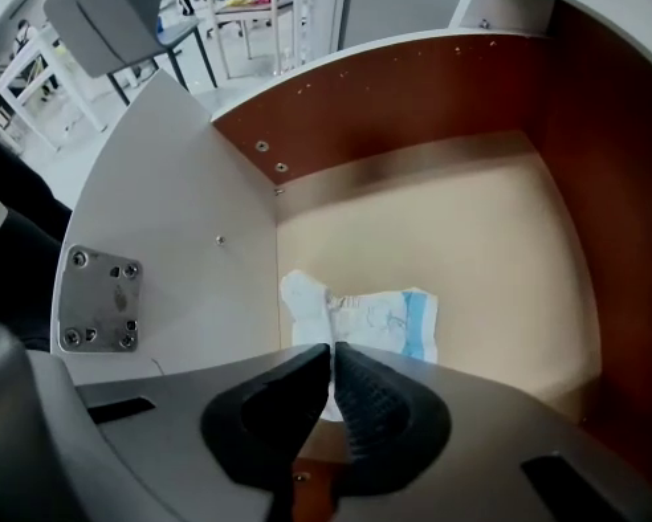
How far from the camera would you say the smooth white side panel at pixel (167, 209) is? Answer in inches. 4.2 in from the camera.
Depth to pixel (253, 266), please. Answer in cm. 18.0 cm, roughly.
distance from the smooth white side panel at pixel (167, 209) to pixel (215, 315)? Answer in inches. About 3.1 in.
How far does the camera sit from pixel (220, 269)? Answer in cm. Close to 14.5 cm.
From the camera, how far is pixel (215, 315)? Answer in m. About 0.135 m.
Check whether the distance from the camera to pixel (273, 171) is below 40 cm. Yes.
